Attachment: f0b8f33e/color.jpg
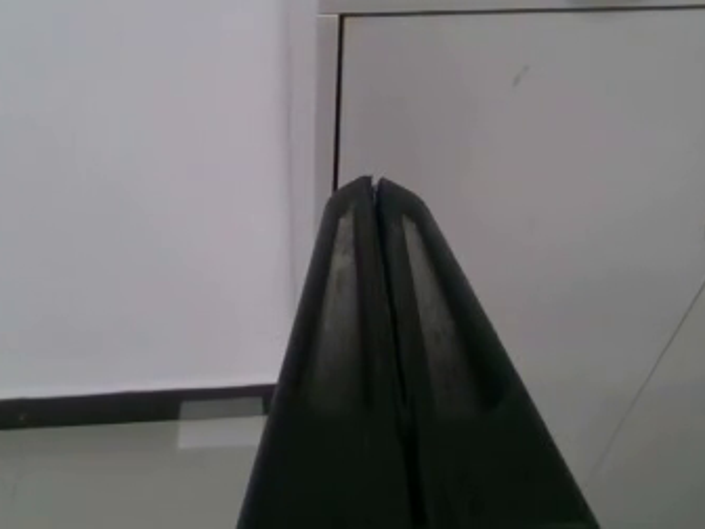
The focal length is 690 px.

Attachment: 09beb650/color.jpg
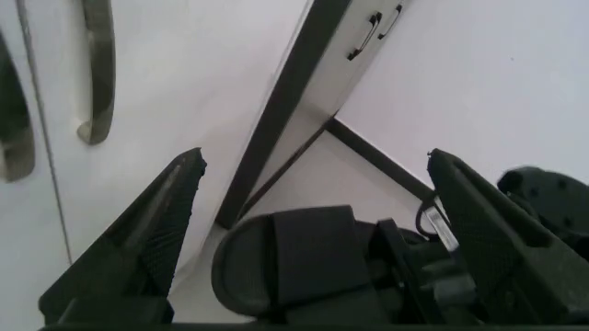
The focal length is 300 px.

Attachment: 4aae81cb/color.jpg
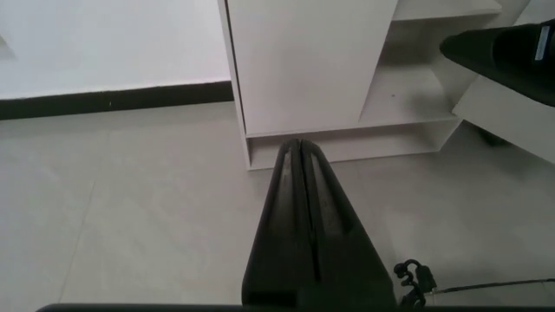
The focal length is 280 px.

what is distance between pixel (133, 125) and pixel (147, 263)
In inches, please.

~16.7 inches

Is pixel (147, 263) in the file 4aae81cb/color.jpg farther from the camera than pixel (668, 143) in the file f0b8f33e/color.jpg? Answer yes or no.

yes

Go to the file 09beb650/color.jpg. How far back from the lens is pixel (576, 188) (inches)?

~6.9 inches

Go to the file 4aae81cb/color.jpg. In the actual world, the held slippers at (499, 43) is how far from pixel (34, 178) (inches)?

~40.3 inches

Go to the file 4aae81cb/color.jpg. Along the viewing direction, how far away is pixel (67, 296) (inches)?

~23.2 inches

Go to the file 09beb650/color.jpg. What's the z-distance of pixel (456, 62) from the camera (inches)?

~43.6 inches

